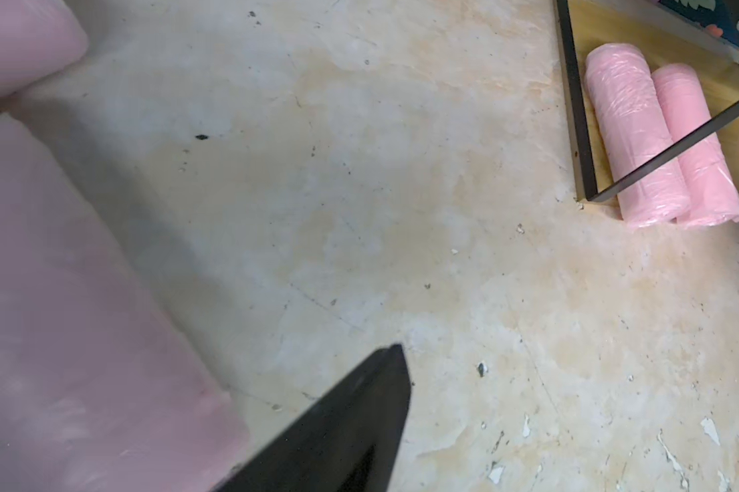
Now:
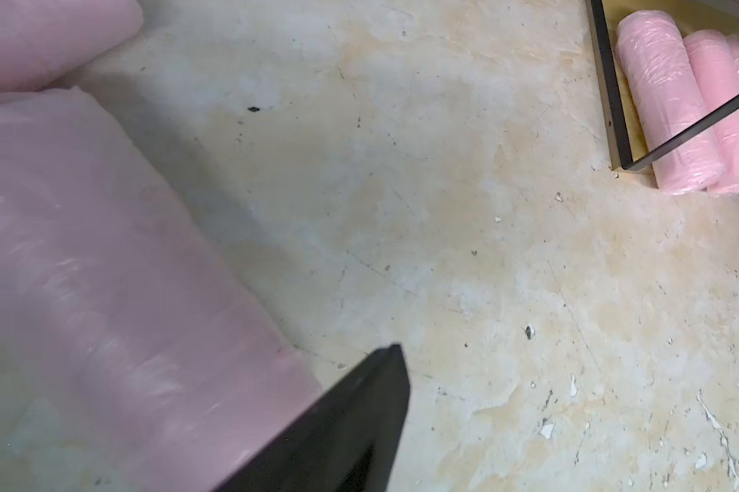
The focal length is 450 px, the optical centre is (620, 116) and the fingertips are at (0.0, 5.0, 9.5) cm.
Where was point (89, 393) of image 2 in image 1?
out of view
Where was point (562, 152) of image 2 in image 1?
[525, 182]
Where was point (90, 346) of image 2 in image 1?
out of view
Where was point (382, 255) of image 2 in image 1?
[329, 289]
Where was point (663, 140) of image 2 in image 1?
[627, 171]
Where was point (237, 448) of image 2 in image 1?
out of view
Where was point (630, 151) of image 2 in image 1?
[595, 182]
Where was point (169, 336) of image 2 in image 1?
[86, 378]
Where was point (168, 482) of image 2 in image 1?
out of view
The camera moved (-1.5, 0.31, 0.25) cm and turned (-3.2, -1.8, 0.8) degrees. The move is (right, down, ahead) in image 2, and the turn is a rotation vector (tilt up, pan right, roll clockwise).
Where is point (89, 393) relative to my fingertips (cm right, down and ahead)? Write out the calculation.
Same point in image 1: out of view, so can't triangulate
Estimated depth ≈ 13.4 cm
Right of the camera ≈ -15.9 cm
Down from the camera ≈ 7.8 cm
From the fingertips = (right, down, depth) - fingertips = (-15.9, 7.8, 13.4) - (0.0, 5.0, 9.5) = (-15.9, 2.8, 3.9) cm
If I closed now, would that point be between the fingertips? no
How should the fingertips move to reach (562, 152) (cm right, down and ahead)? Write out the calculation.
Same point in image 1: (525, 182)
Lens distortion: small
Without the rotation = (525, 182) rotated by (3.2, 1.8, -0.8) degrees = (541, 157)
Shift in x = 541 - 562 = -21 px
Pixels from centre = 541 - 620 = -79 px
Depth = (focal length · move right - pixels from centre · move ahead) / shift = (450 · (-1.5) - (-79) · 0.25) / (-21) = (-675 - (-19.75)) / (-21) = -655.25 / (-21) = 31.2 cm
Right of the camera ≈ -4.1 cm
Down from the camera ≈ 2.3 cm
From the fingertips = (right, down, depth) - fingertips = (-4.1, 2.3, 31.2) - (0.0, 5.0, 9.5) = (-4.1, -2.7, 21.7) cm
If I closed now, would that point be between the fingertips? no
